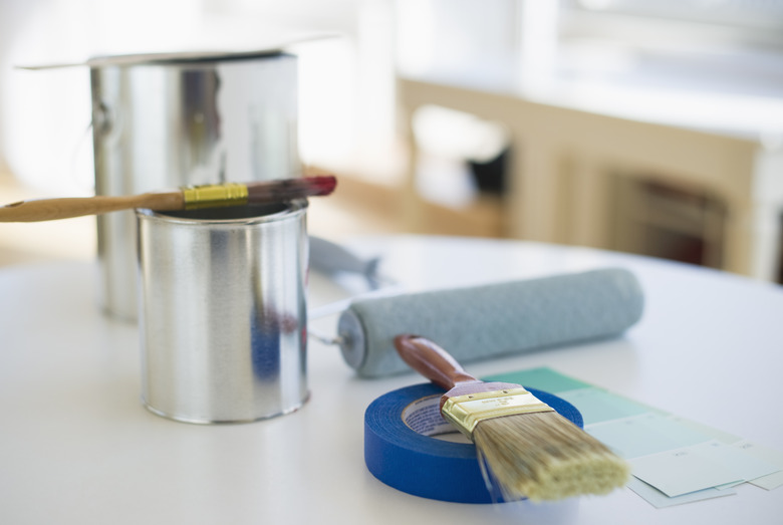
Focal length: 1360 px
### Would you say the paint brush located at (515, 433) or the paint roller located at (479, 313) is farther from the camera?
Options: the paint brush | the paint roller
the paint roller

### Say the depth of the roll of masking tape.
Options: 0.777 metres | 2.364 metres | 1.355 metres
0.777 metres

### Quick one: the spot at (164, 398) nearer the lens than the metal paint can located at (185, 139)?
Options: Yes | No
Yes

